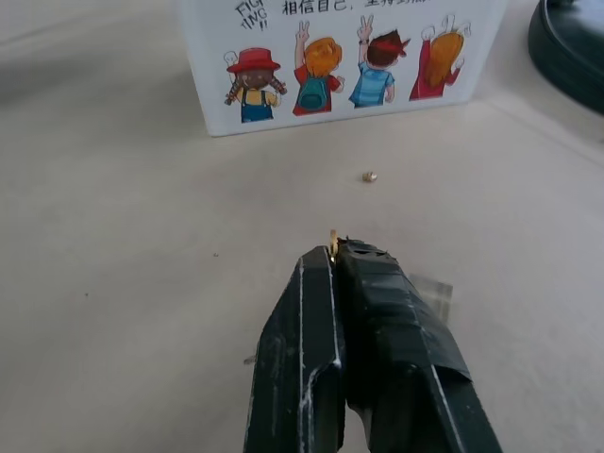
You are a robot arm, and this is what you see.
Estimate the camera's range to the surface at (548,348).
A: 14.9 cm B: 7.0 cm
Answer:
A: 14.9 cm
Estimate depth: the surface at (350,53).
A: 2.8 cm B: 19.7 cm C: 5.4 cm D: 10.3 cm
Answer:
B: 19.7 cm
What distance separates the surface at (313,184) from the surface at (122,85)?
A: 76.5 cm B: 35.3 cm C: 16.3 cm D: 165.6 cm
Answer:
C: 16.3 cm
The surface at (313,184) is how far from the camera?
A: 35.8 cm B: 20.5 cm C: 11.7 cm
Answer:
B: 20.5 cm
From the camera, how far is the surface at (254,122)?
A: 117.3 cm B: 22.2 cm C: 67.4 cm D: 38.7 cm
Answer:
B: 22.2 cm
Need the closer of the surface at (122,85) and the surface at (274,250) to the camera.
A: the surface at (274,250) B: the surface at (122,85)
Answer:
A: the surface at (274,250)
